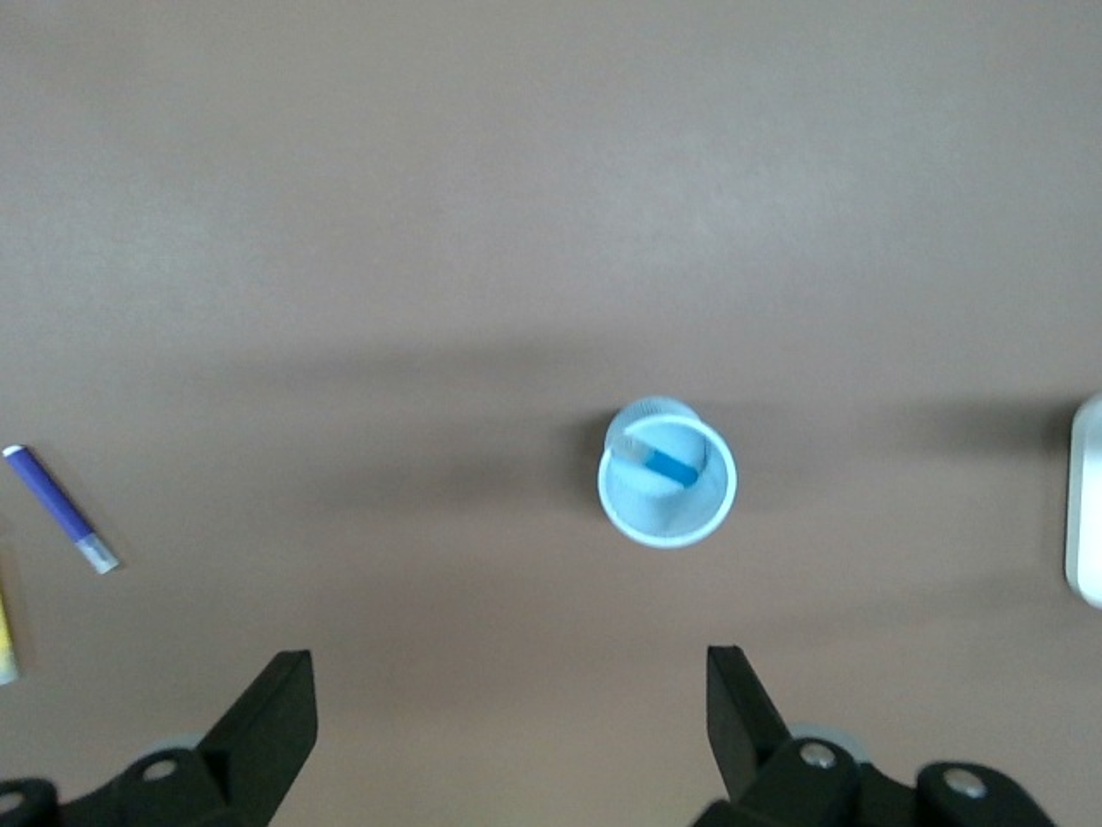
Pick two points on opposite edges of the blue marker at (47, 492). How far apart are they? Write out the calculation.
Physical size: about 13.1 cm
Edges: (11, 446), (109, 569)
Apparent size = sqrt((109 - 11)^2 + (569 - 446)^2) = 157 px
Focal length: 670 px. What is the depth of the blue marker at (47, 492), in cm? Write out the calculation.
Distance = focal length * physical size / apparent size = 670 * 13.1 / 157 = 55.9 cm
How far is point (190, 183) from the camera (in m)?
0.515
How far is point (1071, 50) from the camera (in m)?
0.456
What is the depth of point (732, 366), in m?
0.516
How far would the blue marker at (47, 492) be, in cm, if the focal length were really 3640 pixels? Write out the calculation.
Distance = focal length * physical size / apparent size = 3640 * 13.1 / 157 = 303.7 cm
